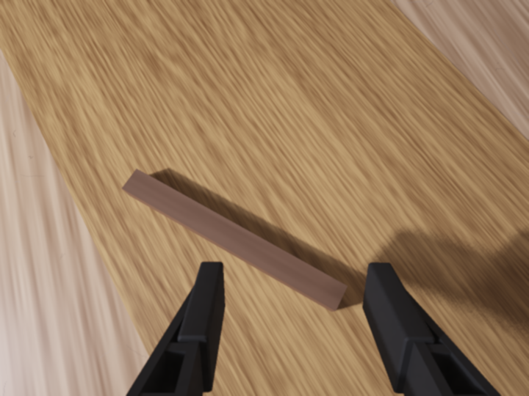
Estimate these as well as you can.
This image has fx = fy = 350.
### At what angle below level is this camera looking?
71°

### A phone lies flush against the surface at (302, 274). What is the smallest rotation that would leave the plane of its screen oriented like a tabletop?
0°

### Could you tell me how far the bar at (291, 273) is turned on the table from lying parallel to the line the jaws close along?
29°

